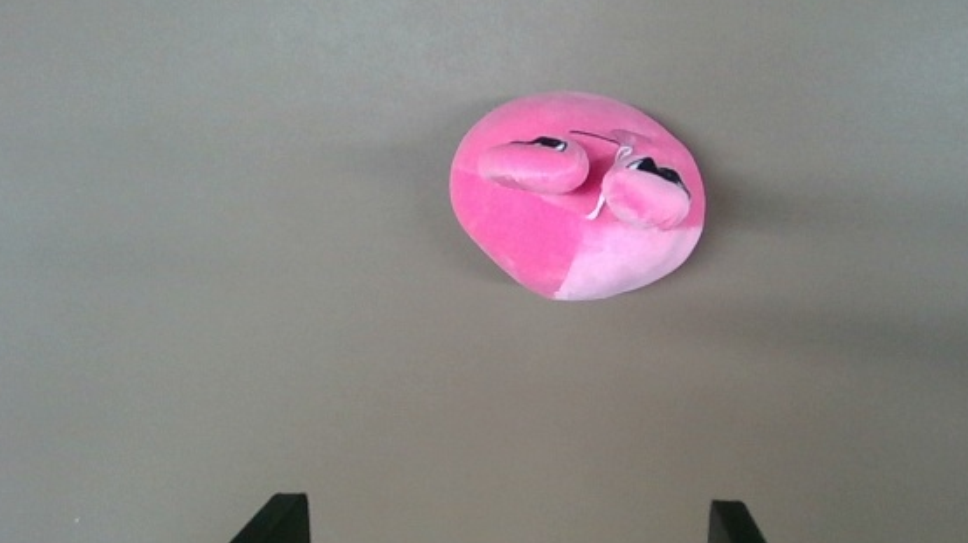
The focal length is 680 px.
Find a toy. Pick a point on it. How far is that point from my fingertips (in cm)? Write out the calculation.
Where the fingertips would meet: at (509, 542), depth ~ 16.4 cm
Toy: at (575, 191), depth ~ 40.9 cm
Forward = object depth - fingertip depth = 40.9 - 16.4 = 24.5 cm
Right of the fingertips ~ 2.5 cm
Down from the fingertips ~ -12.0 cm
Straight-line distance = sqrt(forward**2 + right**2 + down**2) = sqrt(24.5**2 + 2.5**2 + (-12.0)**2) = 27.4 cm
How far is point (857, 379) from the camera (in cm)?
57.3
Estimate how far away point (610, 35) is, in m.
0.526
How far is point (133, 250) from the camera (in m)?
0.621
